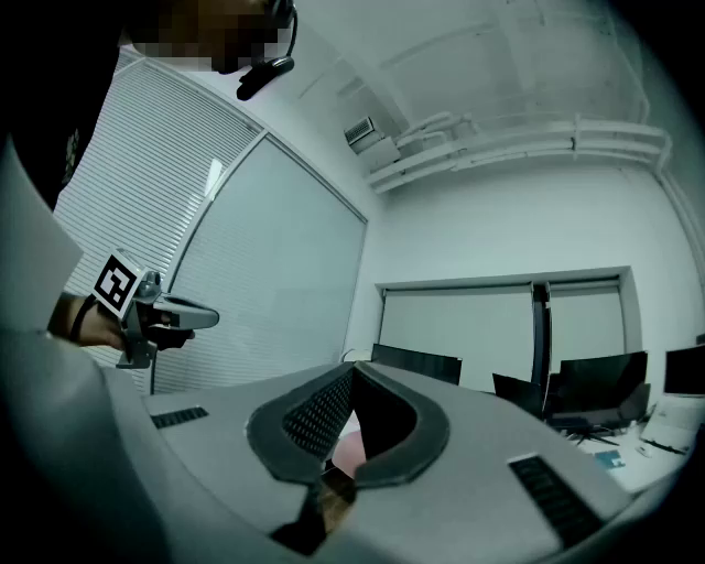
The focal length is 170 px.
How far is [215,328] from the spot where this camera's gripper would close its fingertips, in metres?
0.891

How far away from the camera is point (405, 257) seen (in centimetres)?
153.6

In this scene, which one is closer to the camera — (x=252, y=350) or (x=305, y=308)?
(x=252, y=350)

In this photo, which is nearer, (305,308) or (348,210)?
(305,308)

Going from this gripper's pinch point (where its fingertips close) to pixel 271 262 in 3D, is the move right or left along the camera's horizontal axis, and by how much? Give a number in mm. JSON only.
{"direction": "left", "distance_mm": 480}

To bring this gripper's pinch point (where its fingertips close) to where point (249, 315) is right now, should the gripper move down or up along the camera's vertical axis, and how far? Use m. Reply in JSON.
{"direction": "down", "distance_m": 0.133}

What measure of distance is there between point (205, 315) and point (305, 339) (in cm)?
91.3

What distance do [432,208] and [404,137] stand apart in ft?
2.582

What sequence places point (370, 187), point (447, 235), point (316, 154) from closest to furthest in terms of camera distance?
point (316, 154) → point (447, 235) → point (370, 187)

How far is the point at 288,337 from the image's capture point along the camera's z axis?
95.2cm

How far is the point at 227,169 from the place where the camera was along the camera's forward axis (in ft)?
2.302

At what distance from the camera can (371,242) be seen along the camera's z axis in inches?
65.28

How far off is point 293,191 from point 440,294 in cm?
141.4

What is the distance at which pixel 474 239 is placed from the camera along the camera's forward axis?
116.3 centimetres

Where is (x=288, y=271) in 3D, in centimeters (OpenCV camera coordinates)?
(-41.4, -5.8, 98.8)

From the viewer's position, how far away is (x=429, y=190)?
5.384ft

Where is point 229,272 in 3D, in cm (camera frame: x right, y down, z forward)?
(-64.0, -4.2, 73.4)

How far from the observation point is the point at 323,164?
3.978ft

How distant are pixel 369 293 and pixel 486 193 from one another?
1.465m

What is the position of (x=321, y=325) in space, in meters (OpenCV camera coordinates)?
(-0.240, 0.318, 1.148)

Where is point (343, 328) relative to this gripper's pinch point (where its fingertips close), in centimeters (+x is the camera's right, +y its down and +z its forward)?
(-8.8, 33.5, 120.6)

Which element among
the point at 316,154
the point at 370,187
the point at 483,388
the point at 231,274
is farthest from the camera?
the point at 370,187

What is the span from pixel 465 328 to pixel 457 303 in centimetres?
21.3

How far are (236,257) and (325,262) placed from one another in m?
0.609

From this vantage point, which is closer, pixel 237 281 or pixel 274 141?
pixel 237 281

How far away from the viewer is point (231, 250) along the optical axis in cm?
74.6

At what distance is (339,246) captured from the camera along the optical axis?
1343 mm
